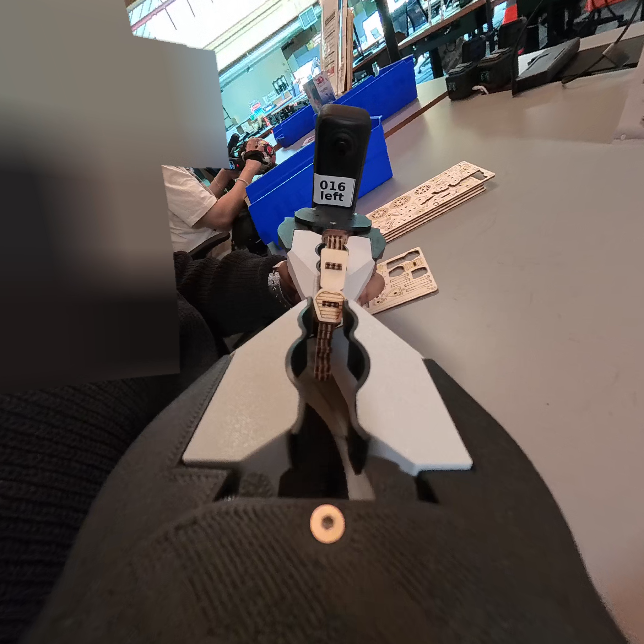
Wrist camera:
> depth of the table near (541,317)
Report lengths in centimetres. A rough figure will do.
22 centimeters
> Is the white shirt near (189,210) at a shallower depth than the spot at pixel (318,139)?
nope
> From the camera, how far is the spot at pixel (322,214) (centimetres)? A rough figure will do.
27 centimeters
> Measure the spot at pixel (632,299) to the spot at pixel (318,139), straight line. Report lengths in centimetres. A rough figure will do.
26 centimeters
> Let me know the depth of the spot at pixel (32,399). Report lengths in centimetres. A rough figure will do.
14 centimeters
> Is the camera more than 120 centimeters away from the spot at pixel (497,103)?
nope
